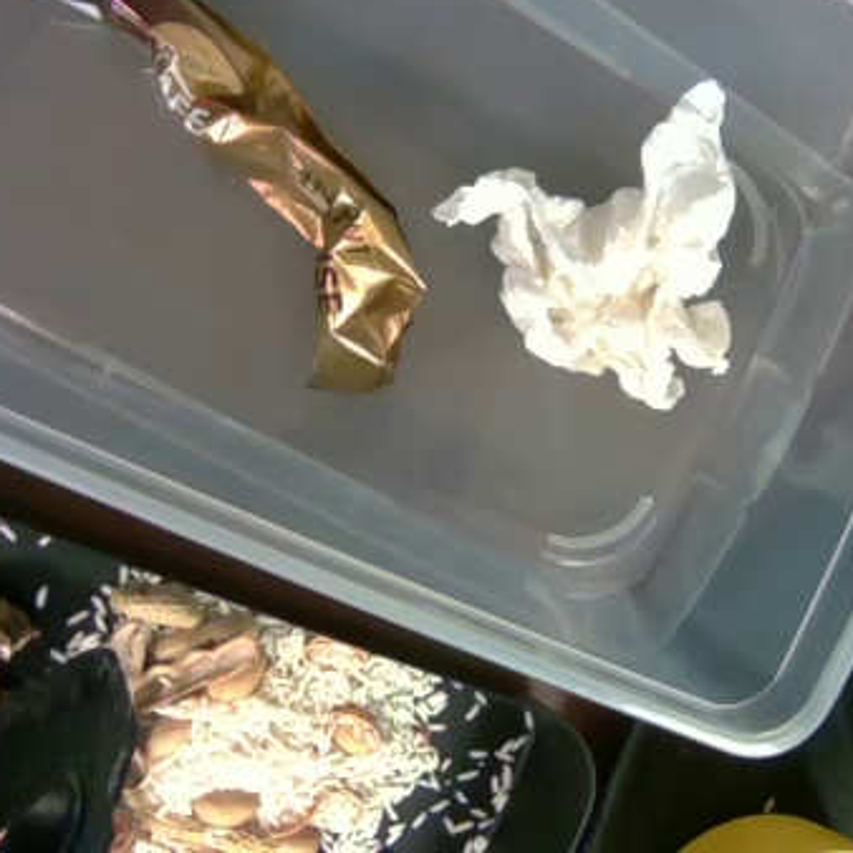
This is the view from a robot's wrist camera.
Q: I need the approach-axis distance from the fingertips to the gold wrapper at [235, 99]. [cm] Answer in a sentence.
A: To be level with the gold wrapper at [235, 99], the gripper must still advance 17.1 centimeters.
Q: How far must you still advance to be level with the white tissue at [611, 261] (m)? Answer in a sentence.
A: Moving straight along its axis, the tool tip reaches the level of the white tissue at [611, 261] after 0.163 meters.
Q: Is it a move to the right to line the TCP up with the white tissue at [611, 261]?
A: yes
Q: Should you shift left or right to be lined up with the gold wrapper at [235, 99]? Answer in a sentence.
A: From the hand's current position, the gold wrapper at [235, 99] is to the left.
